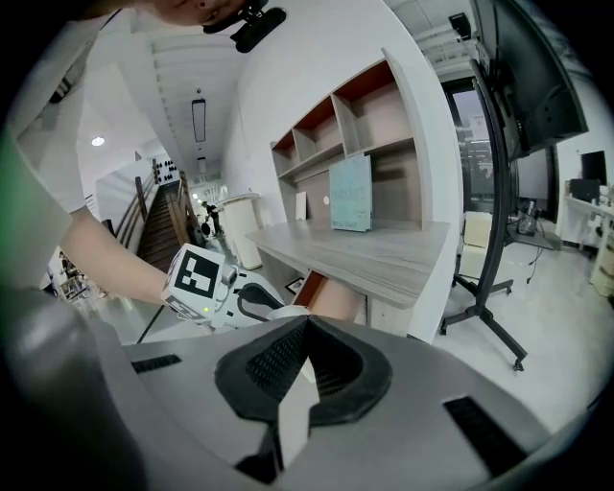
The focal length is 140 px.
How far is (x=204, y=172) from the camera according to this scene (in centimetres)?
353.6

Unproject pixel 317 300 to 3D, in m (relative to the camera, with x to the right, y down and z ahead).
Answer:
(0.024, 0.171, 0.422)

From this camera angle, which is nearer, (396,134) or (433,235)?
(433,235)

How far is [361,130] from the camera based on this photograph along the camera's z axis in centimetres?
51.2

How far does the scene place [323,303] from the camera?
40.1cm

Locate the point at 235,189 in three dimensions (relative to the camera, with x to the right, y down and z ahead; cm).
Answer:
(-161.0, -121.0, 285.5)

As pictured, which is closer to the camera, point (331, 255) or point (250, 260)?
point (331, 255)

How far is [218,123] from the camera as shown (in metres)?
2.10

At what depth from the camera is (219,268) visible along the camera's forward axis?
0.18 meters

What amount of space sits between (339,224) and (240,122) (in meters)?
2.23

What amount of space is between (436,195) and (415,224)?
0.14m

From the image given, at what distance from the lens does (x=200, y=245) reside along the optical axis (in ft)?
11.06

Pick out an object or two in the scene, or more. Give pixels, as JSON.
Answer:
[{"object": "monitor stand", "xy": [489, 289]}]

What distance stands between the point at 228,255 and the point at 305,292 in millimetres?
2373

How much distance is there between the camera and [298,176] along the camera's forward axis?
96.0cm

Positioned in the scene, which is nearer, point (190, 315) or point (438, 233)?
point (190, 315)

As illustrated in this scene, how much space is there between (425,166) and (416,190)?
0.13m

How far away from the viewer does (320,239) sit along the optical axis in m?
0.49
